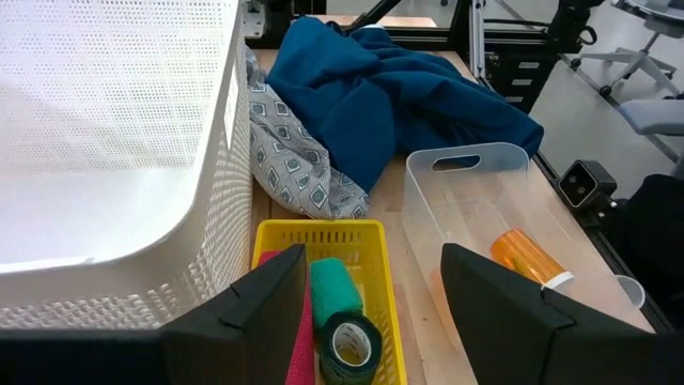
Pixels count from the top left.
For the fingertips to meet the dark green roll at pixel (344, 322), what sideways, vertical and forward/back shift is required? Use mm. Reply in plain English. 11 millimetres to the left, 118 millimetres down and 110 millimetres forward.
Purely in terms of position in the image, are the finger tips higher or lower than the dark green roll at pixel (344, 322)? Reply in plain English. The finger tips are higher in the image.
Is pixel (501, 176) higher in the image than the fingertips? Yes.
